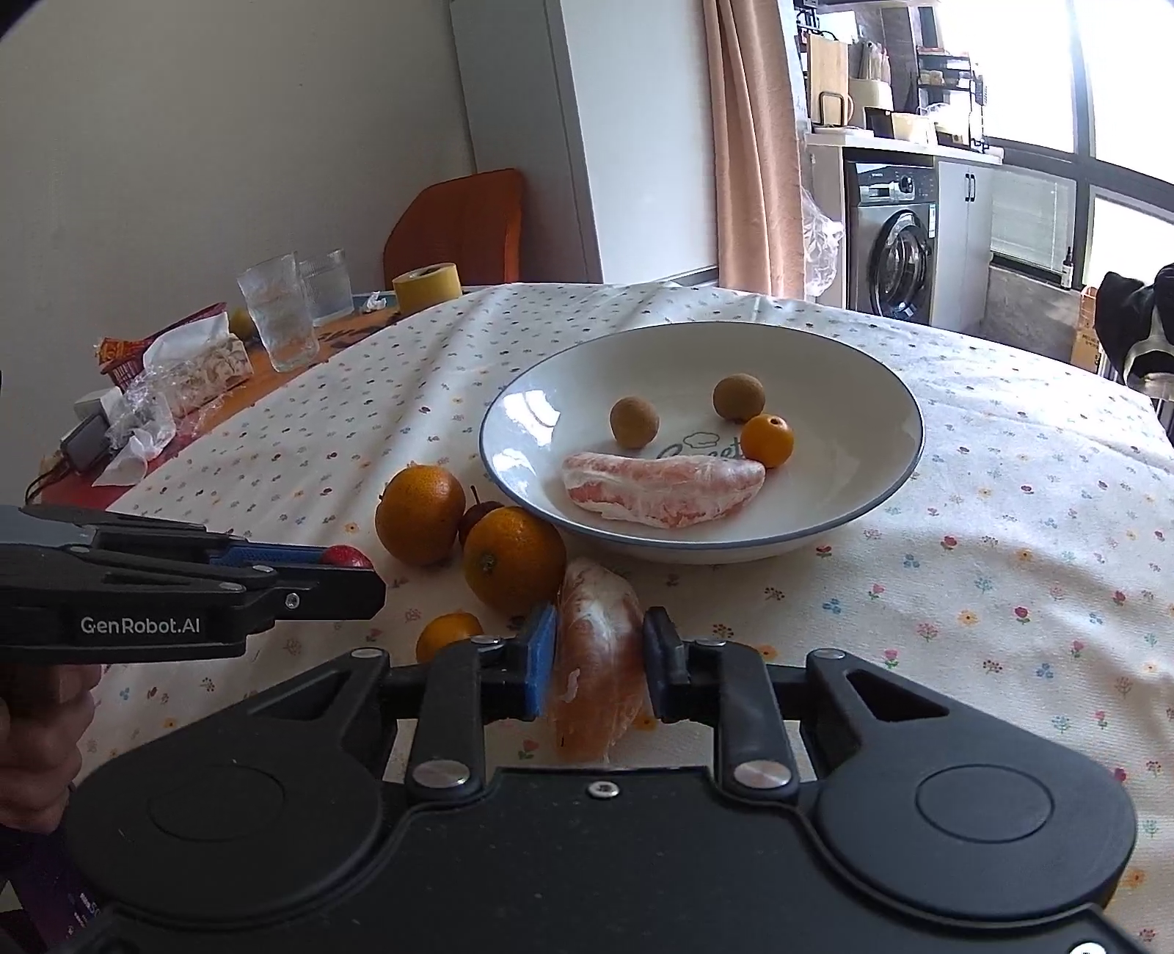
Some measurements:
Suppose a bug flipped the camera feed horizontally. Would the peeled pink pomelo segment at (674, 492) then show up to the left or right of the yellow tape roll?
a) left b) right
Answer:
a
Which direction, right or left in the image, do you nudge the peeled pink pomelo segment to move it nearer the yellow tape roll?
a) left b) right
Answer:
a
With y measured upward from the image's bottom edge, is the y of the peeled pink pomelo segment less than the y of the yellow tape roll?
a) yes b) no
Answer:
a
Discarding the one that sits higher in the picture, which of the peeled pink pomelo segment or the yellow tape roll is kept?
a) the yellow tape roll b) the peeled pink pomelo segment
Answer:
b
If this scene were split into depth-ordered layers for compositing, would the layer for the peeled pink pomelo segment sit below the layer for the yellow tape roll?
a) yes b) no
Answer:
b
